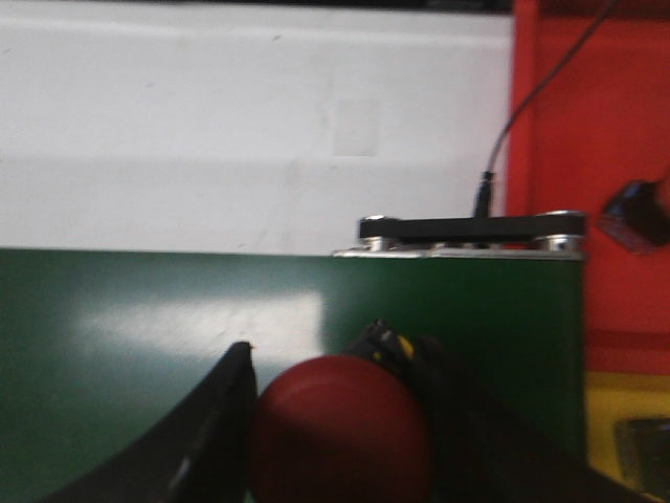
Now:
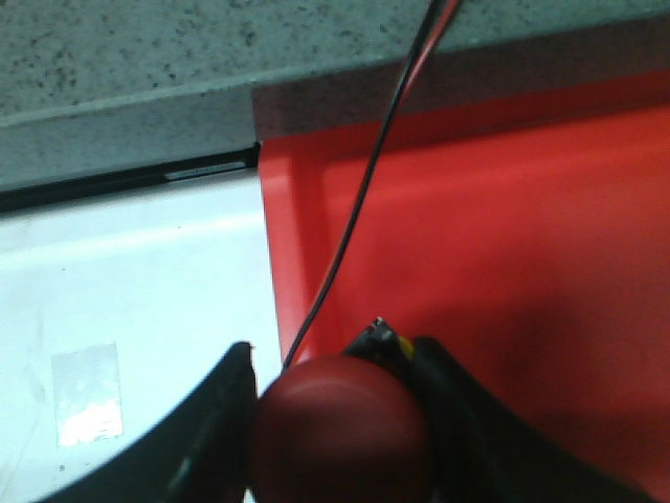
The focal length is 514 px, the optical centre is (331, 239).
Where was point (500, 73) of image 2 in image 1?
out of view
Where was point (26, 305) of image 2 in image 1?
[323, 65]
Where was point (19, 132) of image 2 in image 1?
out of view
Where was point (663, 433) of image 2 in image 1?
out of view
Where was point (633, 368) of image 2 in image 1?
out of view
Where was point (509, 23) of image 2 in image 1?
out of view
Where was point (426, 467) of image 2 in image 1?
on the gripper
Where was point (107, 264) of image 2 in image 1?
[380, 50]
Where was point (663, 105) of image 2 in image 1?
out of view
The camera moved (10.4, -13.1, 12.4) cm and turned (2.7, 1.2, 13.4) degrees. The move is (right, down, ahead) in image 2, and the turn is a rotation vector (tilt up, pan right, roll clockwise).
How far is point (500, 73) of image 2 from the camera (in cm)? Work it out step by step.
Match in image 1: out of view, so can't triangulate
Depth ≈ 16.9 cm
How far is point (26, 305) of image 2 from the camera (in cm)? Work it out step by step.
Match in image 1: (323, 65)
Lens distortion: small
Corrected for the turn = (323, 65) rotated by (-2.7, -1.2, -13.4) degrees = (276, 99)
Parallax in x = 276 - 26 = 250 px
Pixels from centre = 276 - 331 = -55 px
Depth = (focal length × move right - pixels from centre × move ahead) / parallax = (514 × 10.4 - (-55) × 12.4) / 250 = (5345.6 - (-682)) / 250 = 6027.6 / 250 = 24.1 cm
